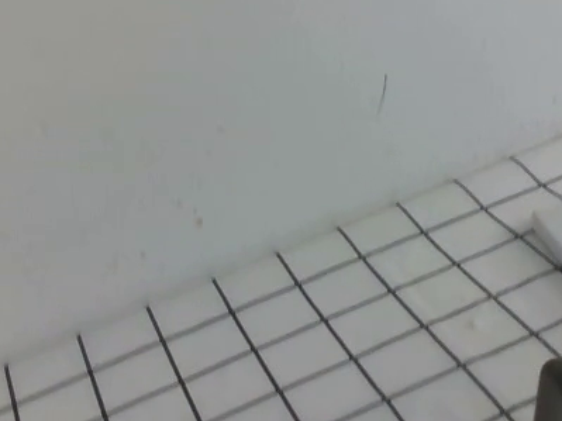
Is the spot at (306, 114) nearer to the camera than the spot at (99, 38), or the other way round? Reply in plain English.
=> The spot at (99, 38), I think.
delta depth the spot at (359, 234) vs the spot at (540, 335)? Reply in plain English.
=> It's 10.6 centimeters deeper.
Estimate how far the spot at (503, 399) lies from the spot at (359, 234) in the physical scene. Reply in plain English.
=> 17.7 centimeters or so.
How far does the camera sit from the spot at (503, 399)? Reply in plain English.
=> That's 47.4 centimeters.
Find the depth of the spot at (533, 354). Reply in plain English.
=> 49.7 centimeters.
